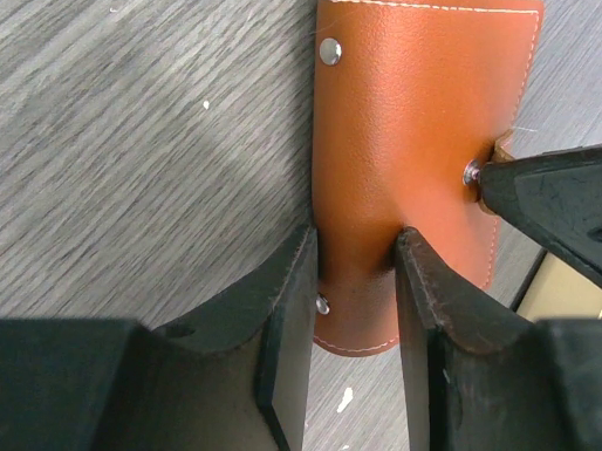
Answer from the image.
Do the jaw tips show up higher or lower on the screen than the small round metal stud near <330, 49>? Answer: Lower.
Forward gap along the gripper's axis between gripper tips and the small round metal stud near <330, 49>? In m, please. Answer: 0.02 m.
